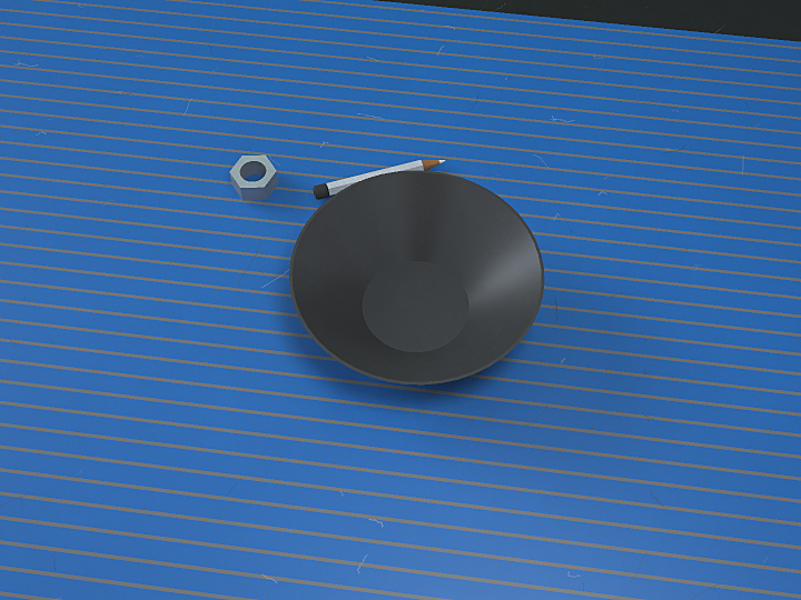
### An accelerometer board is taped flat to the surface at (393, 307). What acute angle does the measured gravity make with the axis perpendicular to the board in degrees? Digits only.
0

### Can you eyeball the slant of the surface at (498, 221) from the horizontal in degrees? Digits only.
45

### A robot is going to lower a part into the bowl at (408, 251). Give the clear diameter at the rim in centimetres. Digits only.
14

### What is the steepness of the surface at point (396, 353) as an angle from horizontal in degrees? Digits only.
42

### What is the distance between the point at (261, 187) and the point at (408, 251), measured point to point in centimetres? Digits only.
10

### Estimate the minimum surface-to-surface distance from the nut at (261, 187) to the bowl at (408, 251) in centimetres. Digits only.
6

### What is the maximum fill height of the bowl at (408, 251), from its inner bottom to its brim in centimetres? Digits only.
4

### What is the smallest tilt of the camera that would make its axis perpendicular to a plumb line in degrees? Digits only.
59

